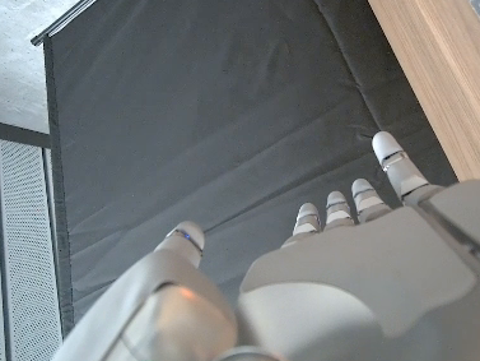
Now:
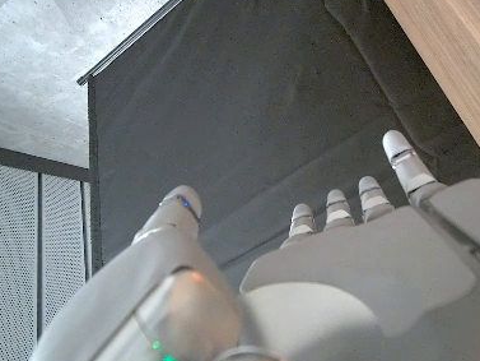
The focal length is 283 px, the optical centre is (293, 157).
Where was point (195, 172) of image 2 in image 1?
[162, 146]
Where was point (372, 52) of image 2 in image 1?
[343, 33]
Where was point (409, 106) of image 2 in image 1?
[375, 90]
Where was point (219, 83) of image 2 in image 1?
[188, 54]
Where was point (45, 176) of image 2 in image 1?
[0, 142]
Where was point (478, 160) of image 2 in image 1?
[432, 144]
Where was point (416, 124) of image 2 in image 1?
[381, 108]
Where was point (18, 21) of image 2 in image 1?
out of view
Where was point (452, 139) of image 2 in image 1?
[412, 124]
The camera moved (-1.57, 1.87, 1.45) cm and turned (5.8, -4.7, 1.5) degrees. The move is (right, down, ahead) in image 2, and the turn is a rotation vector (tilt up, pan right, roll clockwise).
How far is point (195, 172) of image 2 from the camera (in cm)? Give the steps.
Match in image 1: (162, 146)
Lens distortion: small
Without the rotation = (162, 146) rotated by (-5.8, 4.7, -1.5) degrees = (189, 178)
Disparity in x = 189 − 195 = -6 px, too small to triangulate
Depth ≈ 65.3 cm
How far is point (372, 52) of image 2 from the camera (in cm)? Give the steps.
Match in image 1: (343, 33)
Lens distortion: small, but non-square pixels can throw off triangulation
Depth ≈ 57.2 cm
